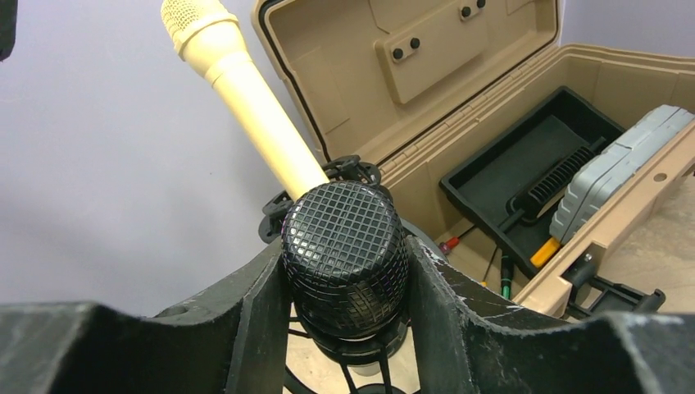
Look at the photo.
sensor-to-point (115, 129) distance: 40.9 cm
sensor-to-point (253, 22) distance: 33.0 cm
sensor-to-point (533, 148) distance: 55.7 cm
